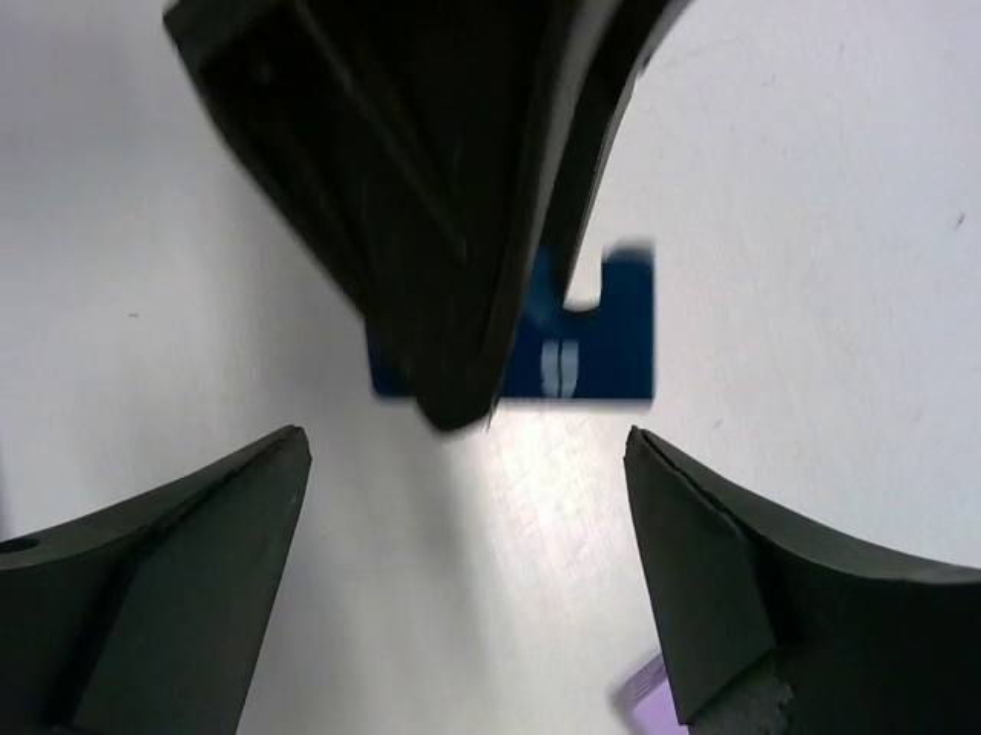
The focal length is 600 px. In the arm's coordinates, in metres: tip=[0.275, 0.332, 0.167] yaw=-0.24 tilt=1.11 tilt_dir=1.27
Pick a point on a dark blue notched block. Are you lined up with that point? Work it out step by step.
Dark blue notched block: pixel (570, 356)
Going straight down, the gripper lands at: (465, 443)
Offset right in the picture ≈ 0.017 m
Offset up in the picture ≈ 0.012 m
Picture right, in the arm's axes = (cos(yaw), sin(yaw)) = (cos(-0.24), sin(-0.24)) = (0.971, -0.238)
Picture up, in the arm's axes = (-sin(yaw), cos(yaw)) = (0.238, 0.971)
Move = offset right * picture right + offset up * picture up = 0.017 * (0.971, -0.238) + 0.012 * (0.238, 0.971) = (0.019, 0.008) m
New position = tip + move = (0.275, 0.332) + (0.019, 0.008) = (0.294, 0.340) m
Length of the move = sqrt(0.019^2 + 0.008^2) = 0.021 m
Lined up (within 0.02 m)? 0.021 >= 0.02, so no
